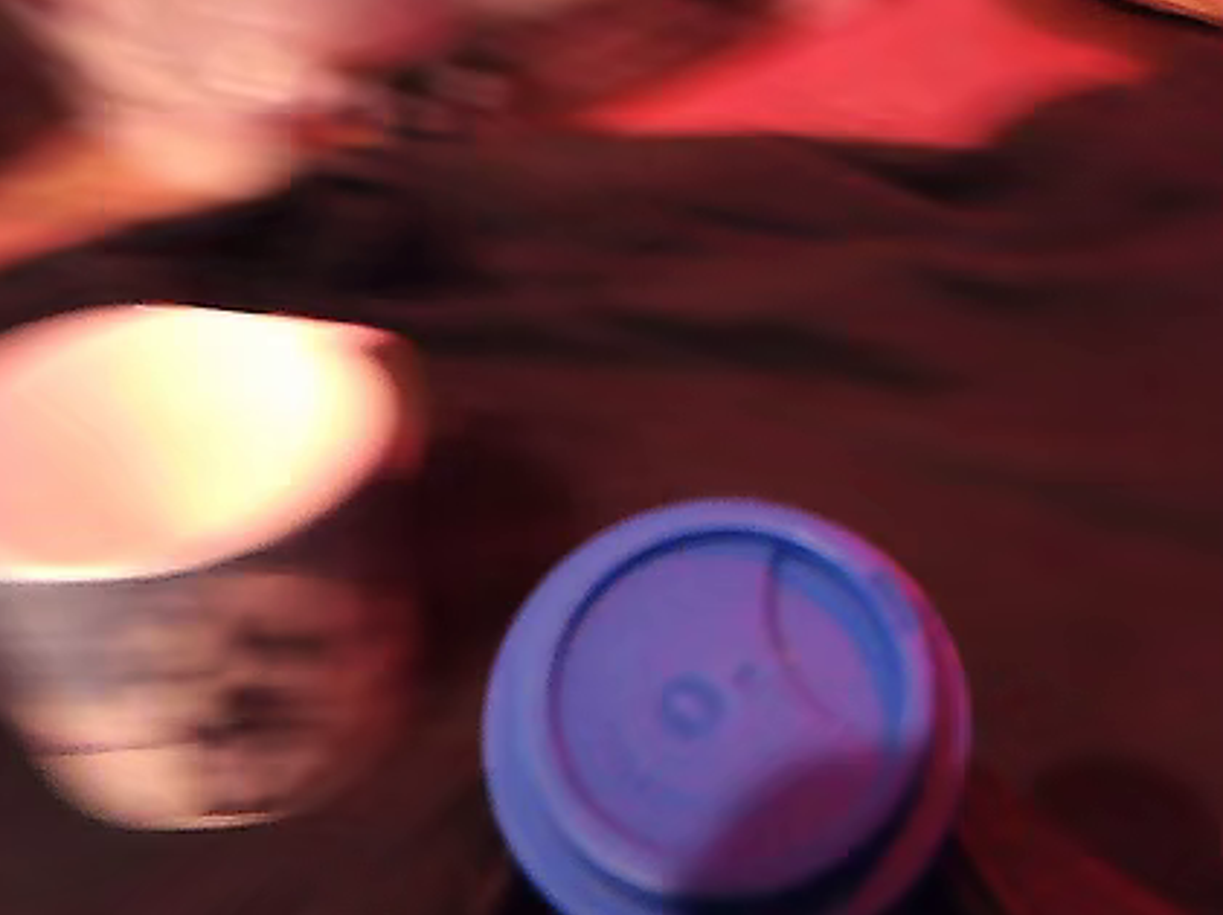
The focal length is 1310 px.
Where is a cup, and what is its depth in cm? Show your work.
Location: (143, 509)
Endpoints: (123, 823), (143, 306)
Size in pixels = sqrt((143 - 123)^2 + (823 - 306)^2) = 517 px
True size: about 10.9 cm
Distance = focal length * true size / size in pixels = 1310 * 10.9 / 517 = 27.6 cm
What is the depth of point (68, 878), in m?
0.265
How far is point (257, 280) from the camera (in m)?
0.392
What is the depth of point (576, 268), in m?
0.408
